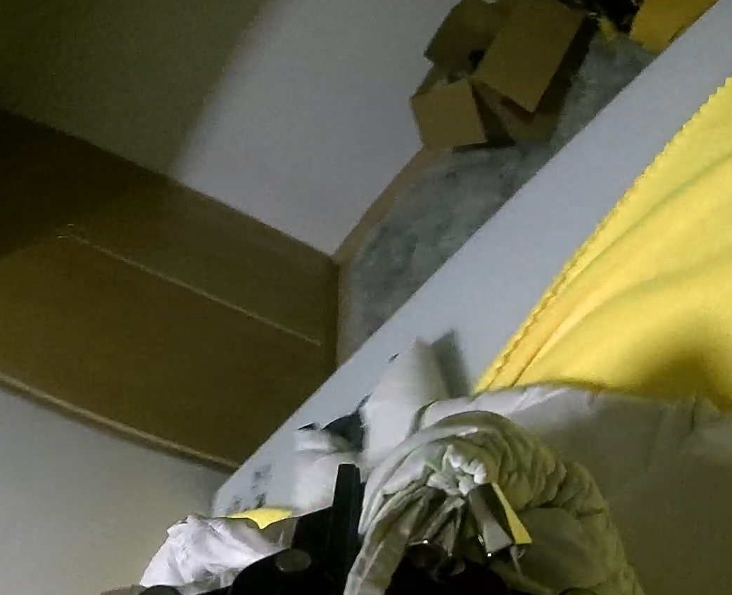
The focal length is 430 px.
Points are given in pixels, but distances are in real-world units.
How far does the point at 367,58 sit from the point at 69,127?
4.035ft

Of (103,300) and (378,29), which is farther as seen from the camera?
(378,29)

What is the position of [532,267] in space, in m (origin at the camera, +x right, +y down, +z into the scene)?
(0.126, -0.026, 0.313)

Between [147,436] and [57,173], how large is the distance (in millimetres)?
1045

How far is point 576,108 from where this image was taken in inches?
38.44

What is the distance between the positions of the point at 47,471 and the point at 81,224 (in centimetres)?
80.4

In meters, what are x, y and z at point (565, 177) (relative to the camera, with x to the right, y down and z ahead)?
(0.166, -0.107, 0.331)

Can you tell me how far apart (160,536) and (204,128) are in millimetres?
1421

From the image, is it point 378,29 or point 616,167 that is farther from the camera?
point 378,29

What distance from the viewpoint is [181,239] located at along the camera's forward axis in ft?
4.582

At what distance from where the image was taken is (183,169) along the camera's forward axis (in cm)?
162.5

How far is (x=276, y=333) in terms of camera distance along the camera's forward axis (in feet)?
4.480

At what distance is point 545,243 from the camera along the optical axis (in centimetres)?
31.6

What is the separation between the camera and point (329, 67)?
142.0cm

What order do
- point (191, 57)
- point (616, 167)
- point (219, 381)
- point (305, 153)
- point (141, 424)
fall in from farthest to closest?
point (305, 153) → point (191, 57) → point (219, 381) → point (141, 424) → point (616, 167)

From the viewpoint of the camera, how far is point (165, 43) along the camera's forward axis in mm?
1277

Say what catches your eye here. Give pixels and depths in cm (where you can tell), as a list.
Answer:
- large flat cardboard box [124, 296]: 108.6 cm
- white garment [639, 458]

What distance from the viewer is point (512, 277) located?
0.329m
